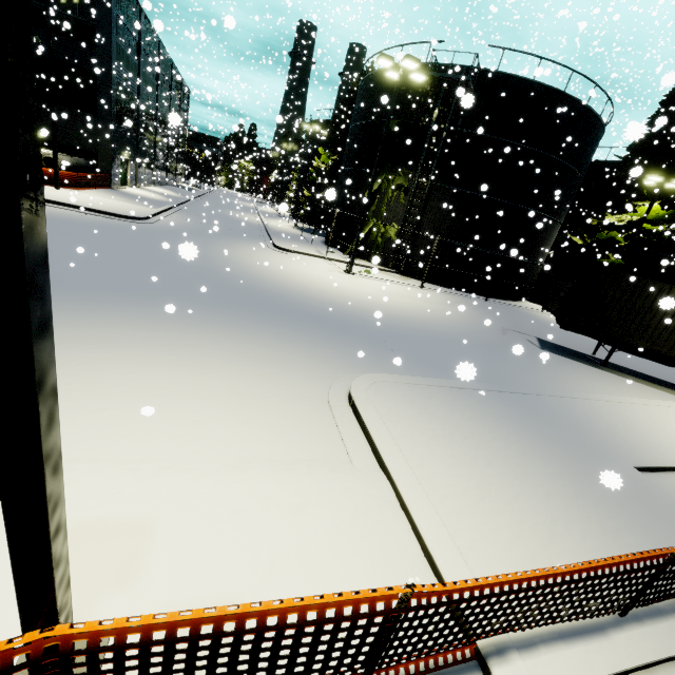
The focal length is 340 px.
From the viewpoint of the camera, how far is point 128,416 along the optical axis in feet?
16.1

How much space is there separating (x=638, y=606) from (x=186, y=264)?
47.4 feet

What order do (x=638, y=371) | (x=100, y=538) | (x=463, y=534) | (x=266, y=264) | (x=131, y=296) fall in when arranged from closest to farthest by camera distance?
(x=100, y=538) < (x=463, y=534) < (x=131, y=296) < (x=266, y=264) < (x=638, y=371)

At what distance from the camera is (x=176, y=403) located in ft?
17.8

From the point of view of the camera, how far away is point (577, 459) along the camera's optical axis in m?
6.35

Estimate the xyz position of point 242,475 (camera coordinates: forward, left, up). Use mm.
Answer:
(4301, 1216, -1754)

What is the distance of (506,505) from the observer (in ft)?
15.5

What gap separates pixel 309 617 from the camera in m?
3.01

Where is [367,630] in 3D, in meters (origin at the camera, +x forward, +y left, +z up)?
(2.29, -0.20, -1.98)

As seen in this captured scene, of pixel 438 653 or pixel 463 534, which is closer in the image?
pixel 438 653

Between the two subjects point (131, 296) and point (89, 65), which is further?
point (89, 65)

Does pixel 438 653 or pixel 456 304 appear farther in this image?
pixel 456 304

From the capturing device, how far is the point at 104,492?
3.62 metres

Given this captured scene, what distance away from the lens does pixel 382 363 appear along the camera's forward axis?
8.93 meters

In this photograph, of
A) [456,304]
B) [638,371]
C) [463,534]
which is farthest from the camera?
[456,304]

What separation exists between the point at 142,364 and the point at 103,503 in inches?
125

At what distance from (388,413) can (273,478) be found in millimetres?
2576

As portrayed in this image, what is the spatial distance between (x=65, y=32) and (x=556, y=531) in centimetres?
3864

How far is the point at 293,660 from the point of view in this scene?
2.24 meters

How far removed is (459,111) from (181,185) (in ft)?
173

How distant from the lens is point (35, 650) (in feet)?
5.50

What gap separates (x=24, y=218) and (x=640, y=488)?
859cm

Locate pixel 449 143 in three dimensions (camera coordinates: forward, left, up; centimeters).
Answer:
(2044, -680, 1172)
